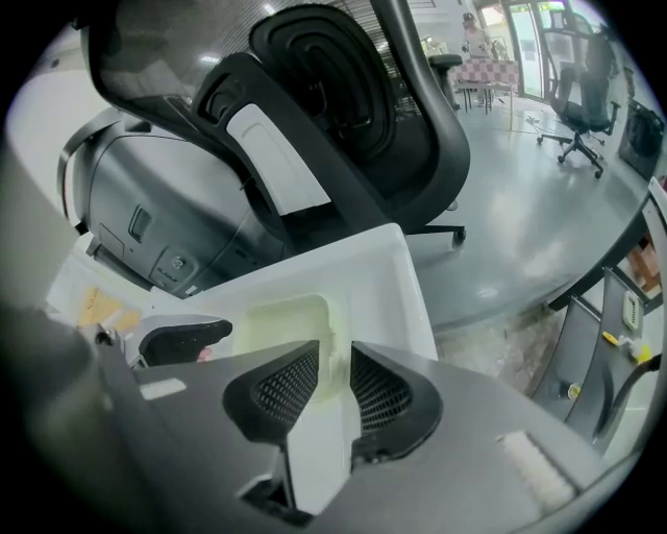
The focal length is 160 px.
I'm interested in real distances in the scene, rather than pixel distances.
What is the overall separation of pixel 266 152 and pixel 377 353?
0.775ft

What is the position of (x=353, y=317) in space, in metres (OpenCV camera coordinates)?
(0.014, 0.042, 0.120)

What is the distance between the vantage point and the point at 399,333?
4.01 inches

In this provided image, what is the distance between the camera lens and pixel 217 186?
0.384 meters

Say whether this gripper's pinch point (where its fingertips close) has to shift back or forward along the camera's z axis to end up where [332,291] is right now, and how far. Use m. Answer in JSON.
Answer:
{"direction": "forward", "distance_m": 0.025}

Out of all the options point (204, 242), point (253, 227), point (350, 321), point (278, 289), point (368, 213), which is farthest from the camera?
point (253, 227)

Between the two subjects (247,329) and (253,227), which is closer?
(247,329)

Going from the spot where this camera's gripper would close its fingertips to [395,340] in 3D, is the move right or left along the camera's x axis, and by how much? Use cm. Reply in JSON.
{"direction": "right", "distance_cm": 5.0}

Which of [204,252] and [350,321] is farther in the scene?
[204,252]

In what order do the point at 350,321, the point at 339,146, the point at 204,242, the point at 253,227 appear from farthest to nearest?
1. the point at 253,227
2. the point at 204,242
3. the point at 339,146
4. the point at 350,321

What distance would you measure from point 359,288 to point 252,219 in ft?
1.582

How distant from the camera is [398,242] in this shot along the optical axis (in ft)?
0.415

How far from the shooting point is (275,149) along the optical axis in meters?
0.159

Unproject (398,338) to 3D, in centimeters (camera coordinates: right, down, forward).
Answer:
(4.4, 5.3, 10.2)

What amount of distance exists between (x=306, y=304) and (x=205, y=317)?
4.35 inches

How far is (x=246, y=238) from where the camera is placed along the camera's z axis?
1.460 feet

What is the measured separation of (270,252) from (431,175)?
1.661 feet

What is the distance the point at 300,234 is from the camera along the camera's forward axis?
0.914 feet

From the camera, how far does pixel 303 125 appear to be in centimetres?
13.7

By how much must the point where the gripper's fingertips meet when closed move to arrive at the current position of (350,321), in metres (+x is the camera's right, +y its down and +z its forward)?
(0.018, -0.007, 0.013)

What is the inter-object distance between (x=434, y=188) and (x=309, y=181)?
16.7cm

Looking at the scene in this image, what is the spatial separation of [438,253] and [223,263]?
0.738 metres

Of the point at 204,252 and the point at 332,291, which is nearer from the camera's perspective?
the point at 332,291

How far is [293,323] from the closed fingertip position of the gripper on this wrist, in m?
0.043

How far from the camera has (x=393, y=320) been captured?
112mm

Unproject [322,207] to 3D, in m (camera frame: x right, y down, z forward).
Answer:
(-0.021, -0.086, 0.230)

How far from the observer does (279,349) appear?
0.085 m
